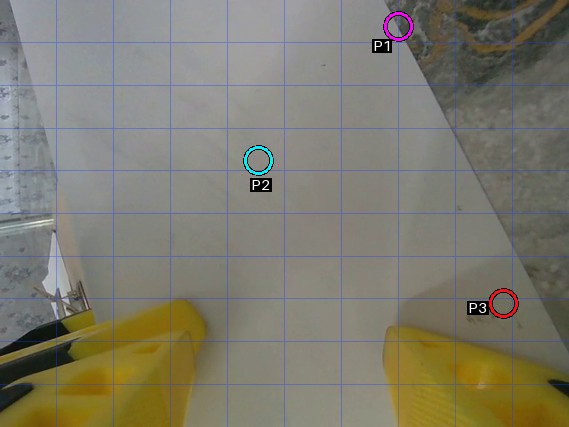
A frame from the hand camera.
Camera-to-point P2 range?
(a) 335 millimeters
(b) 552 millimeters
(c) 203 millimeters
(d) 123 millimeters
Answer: d
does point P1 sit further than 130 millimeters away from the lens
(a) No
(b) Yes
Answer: a
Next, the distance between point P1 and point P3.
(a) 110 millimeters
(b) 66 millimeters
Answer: b
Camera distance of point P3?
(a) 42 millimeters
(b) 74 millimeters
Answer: b
